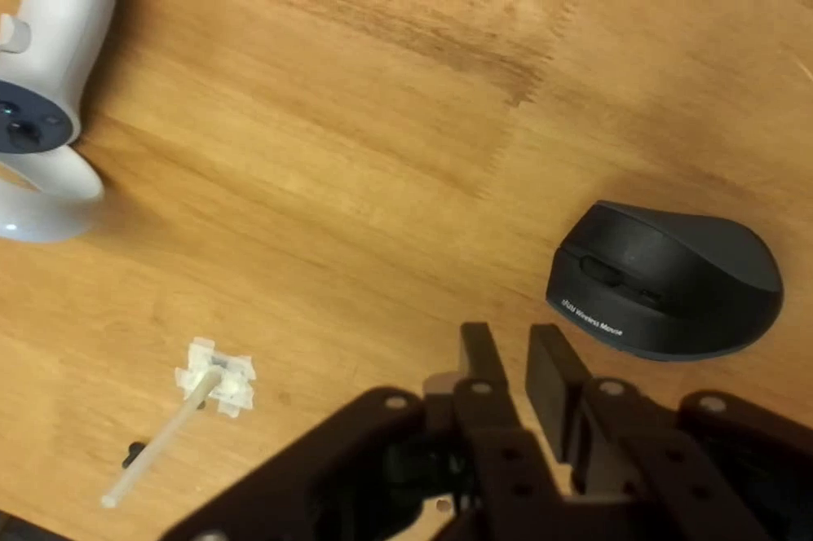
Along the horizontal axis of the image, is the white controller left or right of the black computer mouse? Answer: left
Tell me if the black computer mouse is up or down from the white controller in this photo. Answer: down
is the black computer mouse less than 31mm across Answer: no
